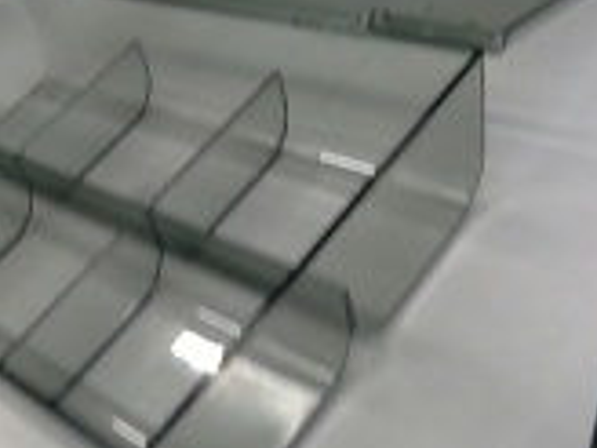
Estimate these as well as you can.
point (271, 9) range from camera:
22.0 centimetres
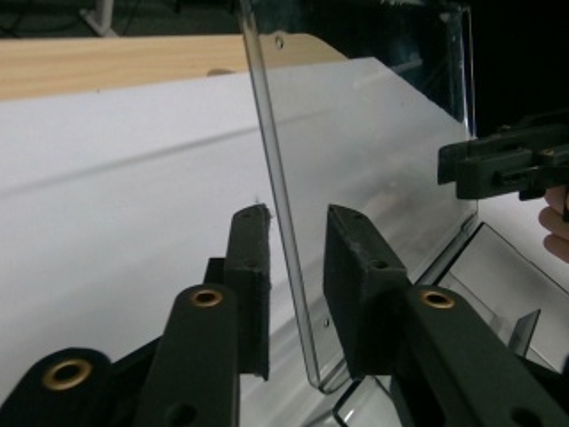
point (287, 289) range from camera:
20.8 centimetres
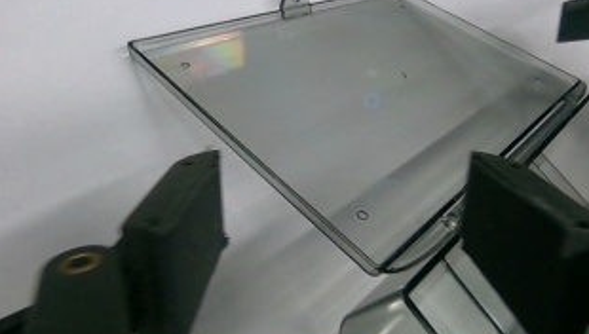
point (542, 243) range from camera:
7.2 centimetres
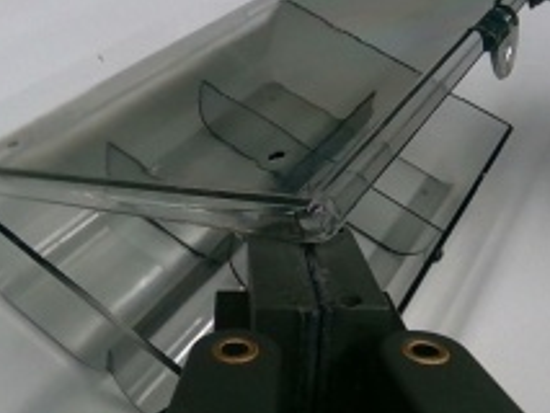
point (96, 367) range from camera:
17.4 centimetres
